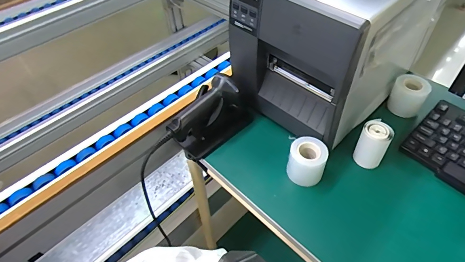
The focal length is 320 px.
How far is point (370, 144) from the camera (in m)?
0.523
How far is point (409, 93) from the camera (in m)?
0.613
